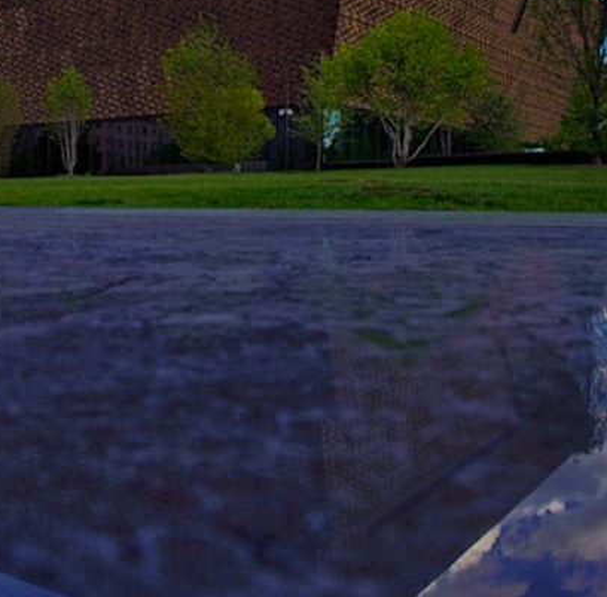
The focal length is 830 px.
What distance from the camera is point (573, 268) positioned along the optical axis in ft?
23.5

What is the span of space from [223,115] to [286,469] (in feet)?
132

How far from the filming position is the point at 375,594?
171cm

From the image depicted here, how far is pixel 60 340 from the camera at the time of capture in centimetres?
402

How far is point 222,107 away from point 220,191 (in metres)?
19.4

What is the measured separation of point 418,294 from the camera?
5664mm

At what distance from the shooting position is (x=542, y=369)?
11.9 ft

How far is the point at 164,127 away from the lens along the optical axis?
188 ft

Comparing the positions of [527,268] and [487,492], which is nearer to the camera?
[487,492]

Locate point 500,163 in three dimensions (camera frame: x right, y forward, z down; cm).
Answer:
(1125, 4825, -788)

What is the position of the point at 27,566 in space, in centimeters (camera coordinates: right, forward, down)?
(-58, 177, 56)

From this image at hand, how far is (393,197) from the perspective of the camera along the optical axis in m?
19.6

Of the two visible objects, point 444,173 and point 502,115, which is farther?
point 502,115

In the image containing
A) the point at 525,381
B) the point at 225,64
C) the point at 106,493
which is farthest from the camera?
the point at 225,64

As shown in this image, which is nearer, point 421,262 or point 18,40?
point 421,262

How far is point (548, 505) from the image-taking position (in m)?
2.19

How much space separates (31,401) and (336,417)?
109 centimetres

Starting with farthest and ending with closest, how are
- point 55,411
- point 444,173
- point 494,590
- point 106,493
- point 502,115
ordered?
1. point 502,115
2. point 444,173
3. point 55,411
4. point 106,493
5. point 494,590

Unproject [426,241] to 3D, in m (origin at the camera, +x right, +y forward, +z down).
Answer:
(1.43, 9.91, -0.69)

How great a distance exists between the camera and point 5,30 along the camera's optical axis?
62166mm

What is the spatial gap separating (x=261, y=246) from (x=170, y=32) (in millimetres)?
50597

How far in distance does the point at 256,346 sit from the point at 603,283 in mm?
3340

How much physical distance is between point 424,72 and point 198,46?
48.8 ft
